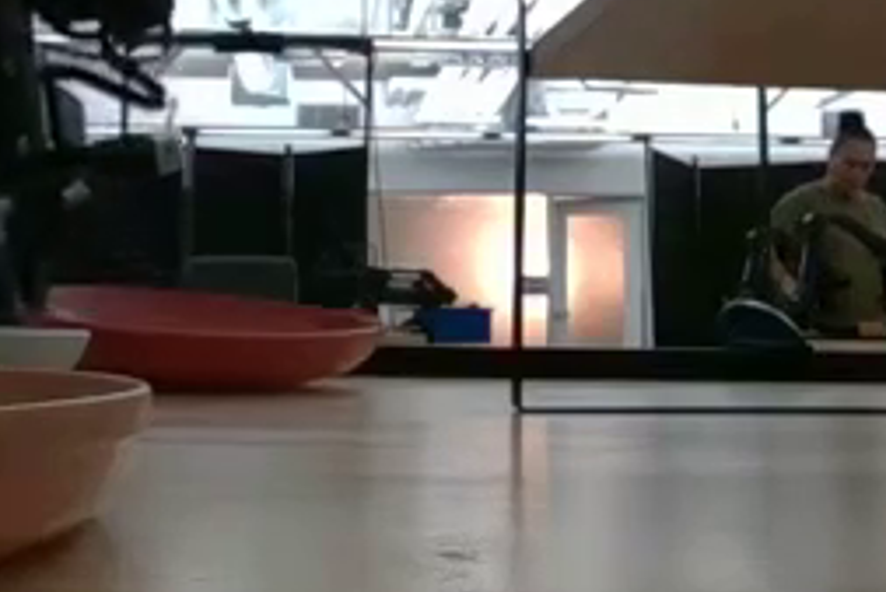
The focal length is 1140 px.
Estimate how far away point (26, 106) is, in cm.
57.4
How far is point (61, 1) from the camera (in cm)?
60.1
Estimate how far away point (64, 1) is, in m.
0.60
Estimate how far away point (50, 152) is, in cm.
58.5
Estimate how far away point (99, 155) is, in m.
0.56
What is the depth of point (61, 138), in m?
0.61
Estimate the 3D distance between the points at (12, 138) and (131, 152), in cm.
6.1
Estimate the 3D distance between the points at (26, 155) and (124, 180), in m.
0.06
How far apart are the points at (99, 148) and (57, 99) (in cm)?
6.6
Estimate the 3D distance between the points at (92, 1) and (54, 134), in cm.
7.3
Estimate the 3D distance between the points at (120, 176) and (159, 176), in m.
0.02
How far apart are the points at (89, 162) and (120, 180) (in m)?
0.02
